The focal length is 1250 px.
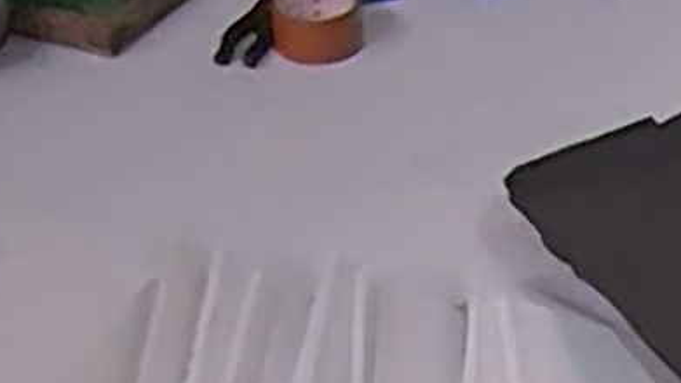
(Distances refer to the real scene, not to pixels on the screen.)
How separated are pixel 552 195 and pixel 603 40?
35.9 cm

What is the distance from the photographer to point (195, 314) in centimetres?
80.3

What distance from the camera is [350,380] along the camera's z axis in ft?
2.50

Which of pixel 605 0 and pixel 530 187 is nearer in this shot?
pixel 530 187

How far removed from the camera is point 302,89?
1256 mm

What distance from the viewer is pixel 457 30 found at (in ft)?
4.22

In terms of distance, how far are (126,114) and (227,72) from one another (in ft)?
0.35

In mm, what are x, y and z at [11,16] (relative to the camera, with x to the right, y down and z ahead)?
(-327, -174, 1266)

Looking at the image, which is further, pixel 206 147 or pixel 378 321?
pixel 206 147

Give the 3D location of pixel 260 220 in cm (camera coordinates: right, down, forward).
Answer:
(-7.5, 2.7, 118.3)

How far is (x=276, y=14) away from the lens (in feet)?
4.17

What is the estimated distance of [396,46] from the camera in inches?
49.98

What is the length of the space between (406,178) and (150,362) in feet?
1.55

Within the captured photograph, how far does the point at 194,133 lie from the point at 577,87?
375 millimetres

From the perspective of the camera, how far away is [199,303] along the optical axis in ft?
2.65

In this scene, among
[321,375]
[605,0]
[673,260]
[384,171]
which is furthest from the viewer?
[605,0]

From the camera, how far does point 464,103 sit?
1.22 metres

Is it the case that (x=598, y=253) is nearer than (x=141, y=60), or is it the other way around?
(x=598, y=253)

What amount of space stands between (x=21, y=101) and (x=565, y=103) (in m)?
0.53

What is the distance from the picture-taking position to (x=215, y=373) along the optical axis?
0.76 m

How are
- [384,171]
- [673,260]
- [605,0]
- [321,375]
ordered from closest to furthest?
1. [321,375]
2. [673,260]
3. [384,171]
4. [605,0]

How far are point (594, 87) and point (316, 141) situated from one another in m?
0.27

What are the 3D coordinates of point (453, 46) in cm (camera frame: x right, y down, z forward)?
(11.5, -14.7, 126.4)
